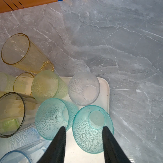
**Question:** Is the target, the tray located at x=105, y=87, left or right of where the fingers are?
**Answer:** right

**Question:** How deep is the tray located at x=105, y=87 relative to the fingertips, in the gripper's pointing direction, in centimeters? Roughly is fine. Digits only.
**Answer:** 19

